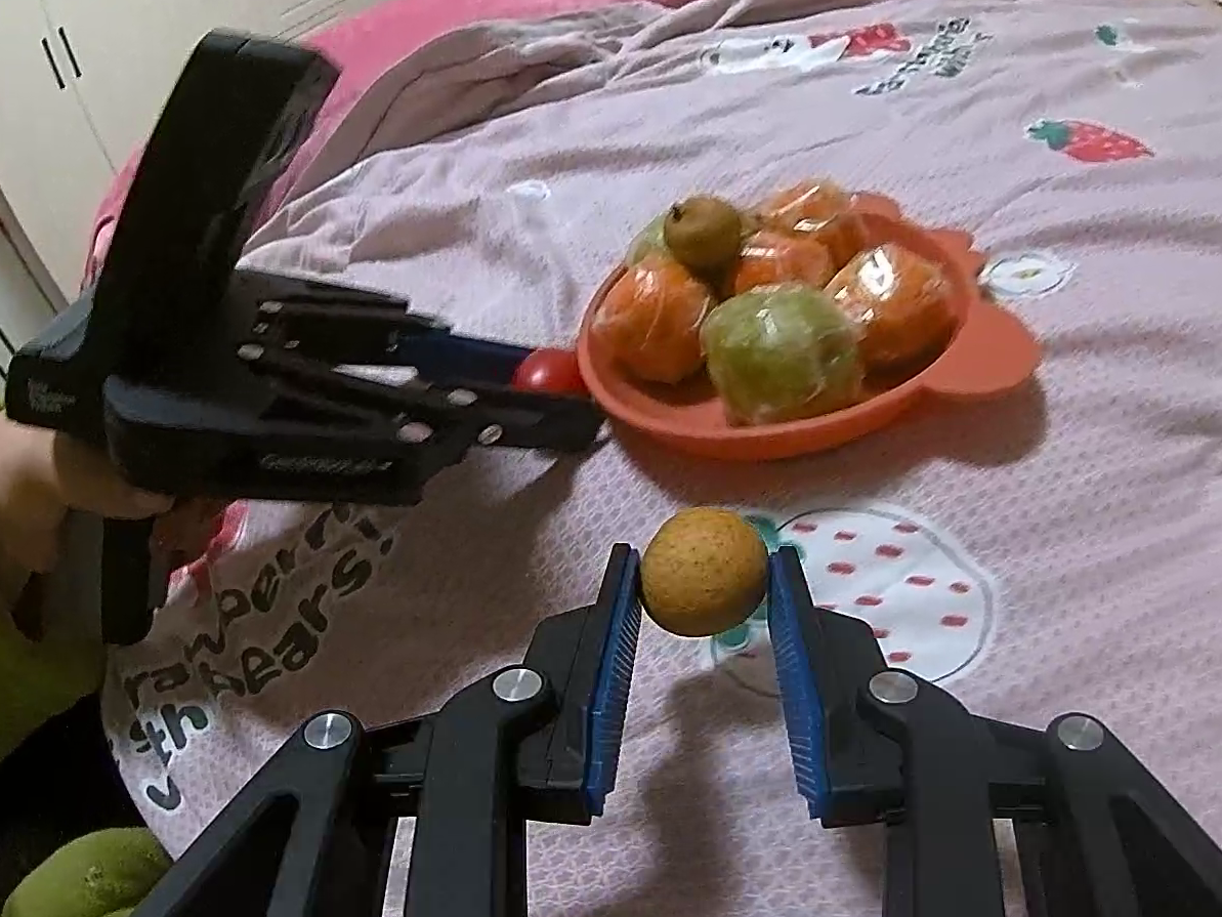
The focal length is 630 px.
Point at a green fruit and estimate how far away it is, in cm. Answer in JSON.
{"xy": [781, 349], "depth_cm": 15.9}
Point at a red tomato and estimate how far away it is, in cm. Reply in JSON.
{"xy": [547, 368], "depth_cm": 20.1}
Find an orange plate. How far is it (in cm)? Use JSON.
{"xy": [992, 353], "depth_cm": 15.7}
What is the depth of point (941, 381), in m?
0.152
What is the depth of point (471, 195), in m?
0.319
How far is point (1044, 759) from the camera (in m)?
0.062
